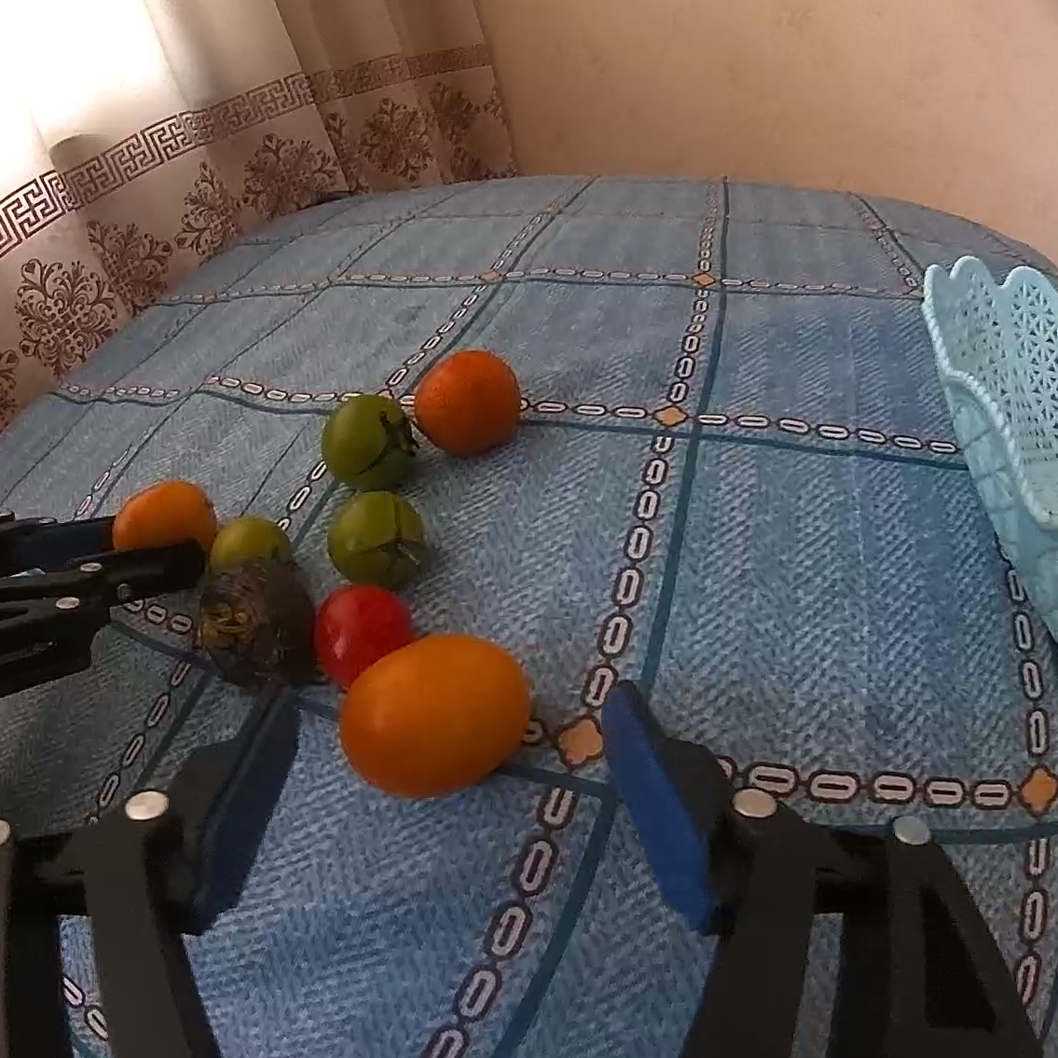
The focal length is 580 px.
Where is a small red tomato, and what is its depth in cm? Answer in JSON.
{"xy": [363, 631], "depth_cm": 14.4}
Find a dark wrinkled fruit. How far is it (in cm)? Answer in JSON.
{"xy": [256, 631], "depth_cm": 14.5}
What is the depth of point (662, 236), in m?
0.315
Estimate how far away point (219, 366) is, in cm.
32.0
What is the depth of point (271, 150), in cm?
58.8
